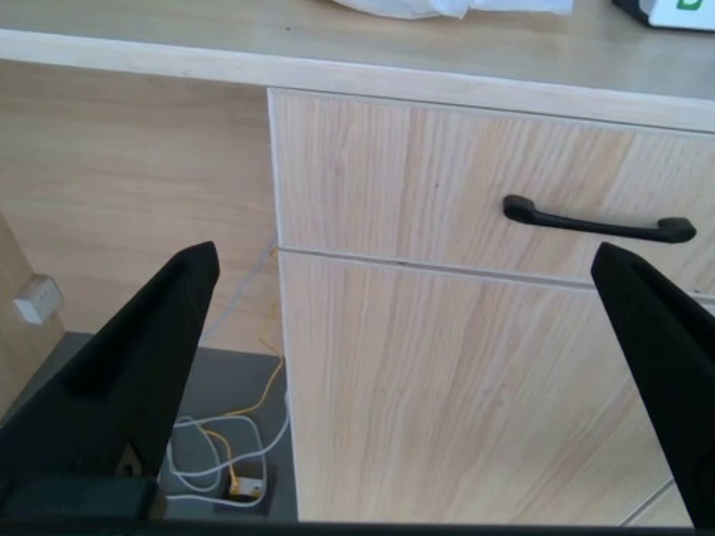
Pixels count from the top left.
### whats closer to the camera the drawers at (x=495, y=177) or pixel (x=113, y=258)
The drawers at (x=495, y=177)

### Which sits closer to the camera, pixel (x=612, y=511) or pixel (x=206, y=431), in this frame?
Pixel (x=612, y=511)

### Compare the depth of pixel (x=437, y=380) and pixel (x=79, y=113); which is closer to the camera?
Pixel (x=437, y=380)

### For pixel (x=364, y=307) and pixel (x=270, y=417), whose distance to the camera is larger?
Pixel (x=270, y=417)

